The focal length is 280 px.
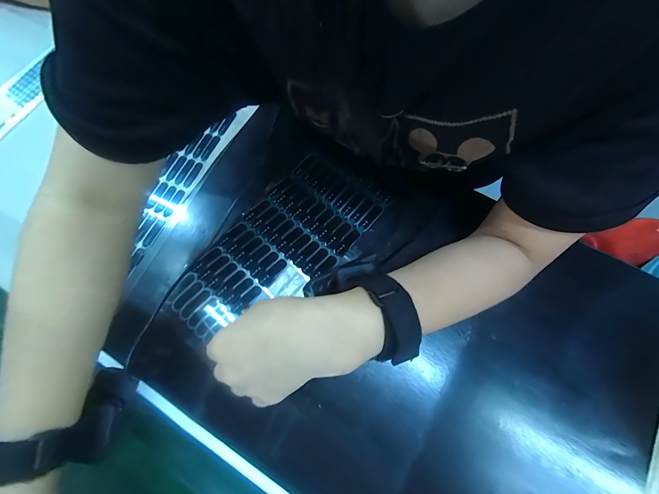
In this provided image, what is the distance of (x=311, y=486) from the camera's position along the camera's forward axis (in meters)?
0.255

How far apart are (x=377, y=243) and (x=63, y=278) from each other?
0.884ft

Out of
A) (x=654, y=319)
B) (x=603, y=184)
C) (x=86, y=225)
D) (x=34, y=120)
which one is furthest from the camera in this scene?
(x=34, y=120)

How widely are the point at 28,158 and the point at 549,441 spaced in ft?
2.436

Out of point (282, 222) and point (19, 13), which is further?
point (19, 13)

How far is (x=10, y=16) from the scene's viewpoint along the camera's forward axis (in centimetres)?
46.1

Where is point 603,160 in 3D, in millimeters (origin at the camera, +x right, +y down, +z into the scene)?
(173, -55, 176)

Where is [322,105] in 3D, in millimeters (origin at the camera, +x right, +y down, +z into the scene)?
(-5, -106, 209)

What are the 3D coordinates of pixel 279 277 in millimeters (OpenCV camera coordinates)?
(-55, 34, 311)

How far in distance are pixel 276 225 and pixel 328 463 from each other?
0.242 m

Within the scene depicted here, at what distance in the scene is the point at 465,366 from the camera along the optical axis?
10.88 inches

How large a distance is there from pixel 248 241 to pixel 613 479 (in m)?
0.406

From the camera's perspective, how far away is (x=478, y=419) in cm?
26.3

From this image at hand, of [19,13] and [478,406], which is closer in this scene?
[478,406]

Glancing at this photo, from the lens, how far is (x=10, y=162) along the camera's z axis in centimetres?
40.3

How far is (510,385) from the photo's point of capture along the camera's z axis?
0.269 meters

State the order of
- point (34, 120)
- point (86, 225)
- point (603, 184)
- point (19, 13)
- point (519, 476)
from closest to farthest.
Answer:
point (603, 184), point (86, 225), point (519, 476), point (34, 120), point (19, 13)

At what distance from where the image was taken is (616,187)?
0.584 ft

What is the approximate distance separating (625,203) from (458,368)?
0.187 meters

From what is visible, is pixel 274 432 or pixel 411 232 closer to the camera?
pixel 274 432

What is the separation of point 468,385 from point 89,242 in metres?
0.348

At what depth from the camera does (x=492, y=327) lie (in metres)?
0.284

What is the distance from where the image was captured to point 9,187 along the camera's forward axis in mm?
425
